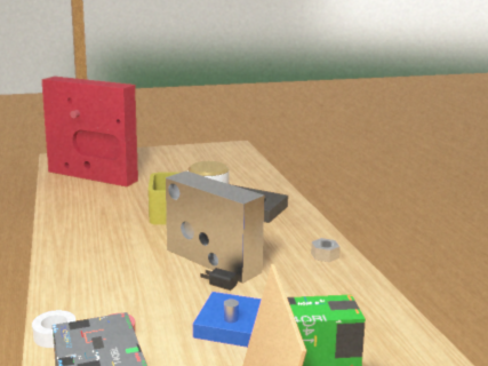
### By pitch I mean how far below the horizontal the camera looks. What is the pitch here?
Approximately 20°.

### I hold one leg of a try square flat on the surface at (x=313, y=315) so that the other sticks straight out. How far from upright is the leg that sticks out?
Approximately 1°.

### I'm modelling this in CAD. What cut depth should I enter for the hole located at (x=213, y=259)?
Approximately 1.1 centimeters.

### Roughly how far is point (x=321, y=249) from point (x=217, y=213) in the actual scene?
Approximately 17.9 centimeters.

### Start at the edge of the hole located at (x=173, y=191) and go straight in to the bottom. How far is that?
Approximately 1.2 centimeters.

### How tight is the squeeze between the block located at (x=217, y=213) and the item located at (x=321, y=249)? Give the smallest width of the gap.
Approximately 9.3 centimeters.

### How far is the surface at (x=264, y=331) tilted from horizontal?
Approximately 77°.

